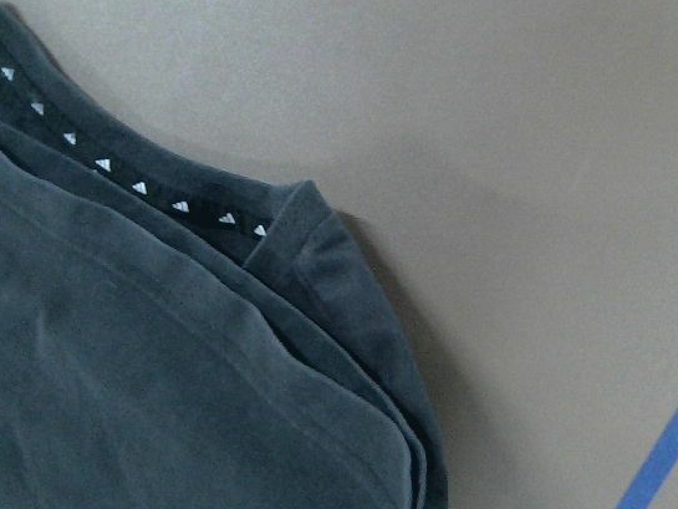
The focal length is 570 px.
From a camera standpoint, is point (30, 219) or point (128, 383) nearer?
point (128, 383)

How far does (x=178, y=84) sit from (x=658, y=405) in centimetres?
23.4

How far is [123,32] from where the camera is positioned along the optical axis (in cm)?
25.2

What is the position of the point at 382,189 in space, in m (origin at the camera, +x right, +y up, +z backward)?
(0.018, 0.026, -0.233)

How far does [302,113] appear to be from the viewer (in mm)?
238

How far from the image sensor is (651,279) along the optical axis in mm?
215

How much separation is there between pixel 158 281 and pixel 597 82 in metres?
0.182

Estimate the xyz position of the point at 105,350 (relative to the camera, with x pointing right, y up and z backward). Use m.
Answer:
(-0.087, -0.036, -0.217)

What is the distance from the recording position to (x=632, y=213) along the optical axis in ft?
0.707

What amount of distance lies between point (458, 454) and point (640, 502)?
0.237 ft

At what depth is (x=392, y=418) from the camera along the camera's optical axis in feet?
0.630

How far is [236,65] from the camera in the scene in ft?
0.797

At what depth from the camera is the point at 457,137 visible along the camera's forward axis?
0.227m

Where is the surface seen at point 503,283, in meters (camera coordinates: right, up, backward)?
(0.065, -0.011, -0.226)

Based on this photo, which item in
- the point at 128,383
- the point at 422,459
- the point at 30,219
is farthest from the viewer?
the point at 30,219

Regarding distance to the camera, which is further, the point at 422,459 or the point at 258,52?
the point at 258,52

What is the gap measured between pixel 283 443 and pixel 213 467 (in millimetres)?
27

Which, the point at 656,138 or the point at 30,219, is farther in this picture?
the point at 30,219

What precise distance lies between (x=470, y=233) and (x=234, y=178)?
9.6cm

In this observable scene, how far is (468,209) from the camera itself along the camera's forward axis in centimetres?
22.7

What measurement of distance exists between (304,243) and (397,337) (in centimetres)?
5.0

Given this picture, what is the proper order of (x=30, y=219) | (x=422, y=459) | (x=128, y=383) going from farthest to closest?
(x=30, y=219) → (x=128, y=383) → (x=422, y=459)

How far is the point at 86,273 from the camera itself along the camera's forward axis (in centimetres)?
22.6
